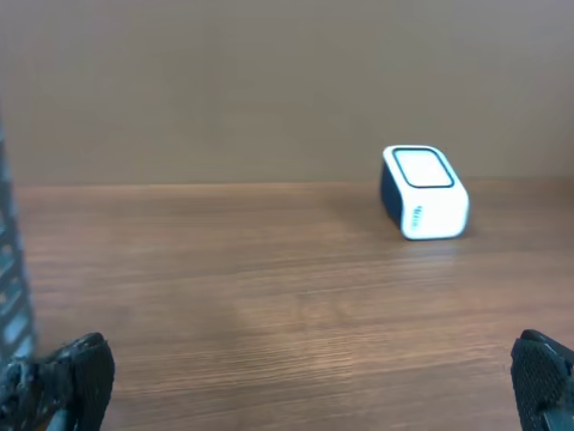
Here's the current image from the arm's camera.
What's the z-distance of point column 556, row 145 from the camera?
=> Around 66.8 cm
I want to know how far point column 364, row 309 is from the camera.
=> Around 37.2 cm
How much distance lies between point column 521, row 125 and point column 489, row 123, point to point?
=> Around 6.2 cm
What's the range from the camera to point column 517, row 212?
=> Around 56.5 cm
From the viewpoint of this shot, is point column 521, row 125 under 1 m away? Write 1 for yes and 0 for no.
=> 1
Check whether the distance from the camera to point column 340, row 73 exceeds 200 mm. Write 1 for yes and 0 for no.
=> 1
